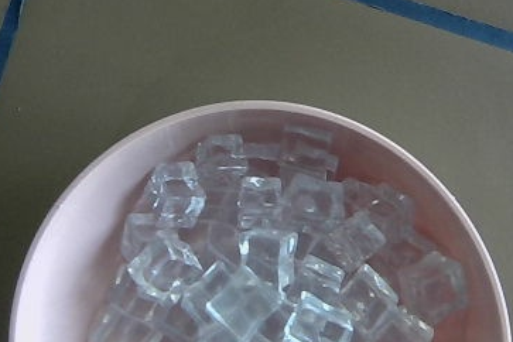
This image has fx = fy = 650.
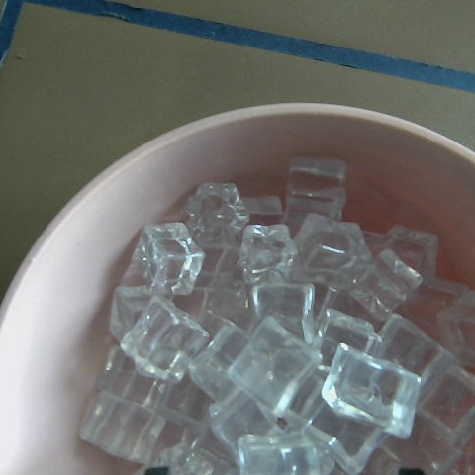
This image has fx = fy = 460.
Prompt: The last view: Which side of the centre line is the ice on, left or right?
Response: left

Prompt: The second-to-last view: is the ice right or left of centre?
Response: right

